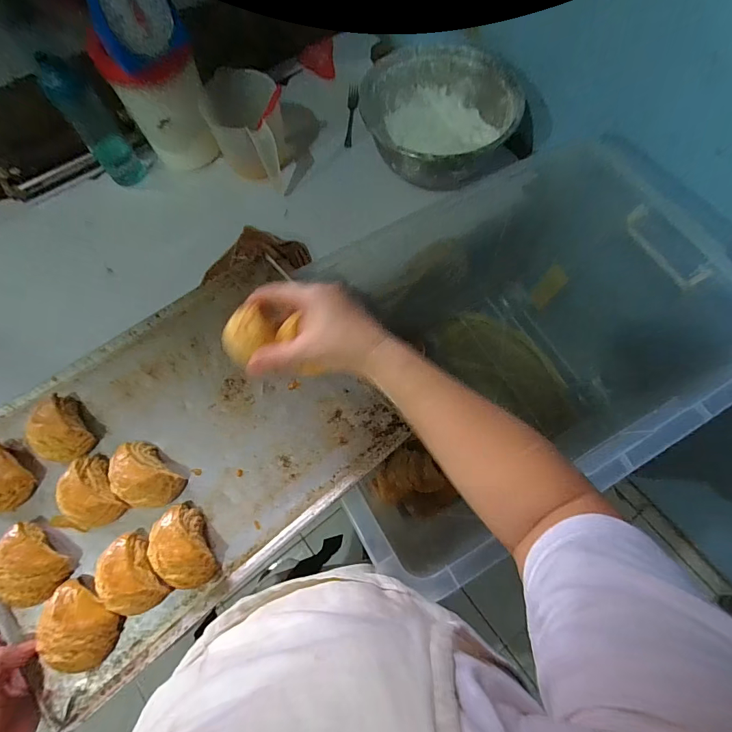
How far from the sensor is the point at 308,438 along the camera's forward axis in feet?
1.574

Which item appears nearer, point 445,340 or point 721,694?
point 721,694

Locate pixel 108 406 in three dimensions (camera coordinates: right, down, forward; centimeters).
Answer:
(-31.1, 4.8, 47.9)

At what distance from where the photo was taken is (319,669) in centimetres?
21.1

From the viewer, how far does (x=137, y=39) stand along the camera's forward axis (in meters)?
0.637

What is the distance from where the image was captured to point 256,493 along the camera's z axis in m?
0.453

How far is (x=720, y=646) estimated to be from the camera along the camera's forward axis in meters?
0.181

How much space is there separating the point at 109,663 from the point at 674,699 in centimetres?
45.8

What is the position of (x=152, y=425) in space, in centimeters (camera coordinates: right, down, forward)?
(-25.6, 7.2, 47.4)

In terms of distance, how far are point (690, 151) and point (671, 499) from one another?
111.0cm

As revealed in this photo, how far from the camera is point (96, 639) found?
1.229ft

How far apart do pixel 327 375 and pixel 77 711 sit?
1.308 feet

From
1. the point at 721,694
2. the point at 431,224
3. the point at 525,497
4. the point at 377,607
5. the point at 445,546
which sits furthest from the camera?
the point at 445,546

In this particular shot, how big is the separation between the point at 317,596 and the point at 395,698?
0.527 feet

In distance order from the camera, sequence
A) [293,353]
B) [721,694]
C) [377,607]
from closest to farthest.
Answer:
[721,694] → [377,607] → [293,353]

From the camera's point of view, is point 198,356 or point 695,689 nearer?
point 695,689

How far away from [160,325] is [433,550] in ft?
1.845

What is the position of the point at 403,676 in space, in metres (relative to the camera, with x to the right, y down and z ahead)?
(0.019, 0.152, 0.194)

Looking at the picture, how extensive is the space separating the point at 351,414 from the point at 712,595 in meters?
1.522

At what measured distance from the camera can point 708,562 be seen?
1256 mm

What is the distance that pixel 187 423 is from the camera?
0.478 m

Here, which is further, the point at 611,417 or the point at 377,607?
the point at 611,417

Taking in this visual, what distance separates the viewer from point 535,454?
33.2 cm
